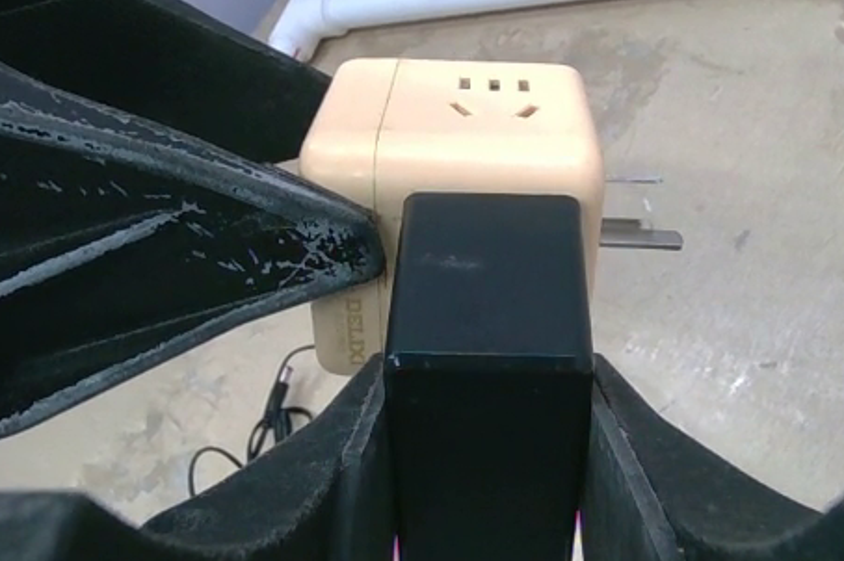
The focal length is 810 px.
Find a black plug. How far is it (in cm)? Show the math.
Position in the image: (487, 287)
Opposite edges: (388, 412), (587, 417)
Size in pixels = sqrt((587 - 388)^2 + (417 - 412)^2) = 199 px
Actual size ≈ 2.8 cm
Depth = focal length * actual size / size in pixels = 810 * 2.8 / 199 = 11.4 cm
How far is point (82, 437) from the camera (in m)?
0.502
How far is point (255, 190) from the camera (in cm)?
13.1
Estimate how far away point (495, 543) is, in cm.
13.0
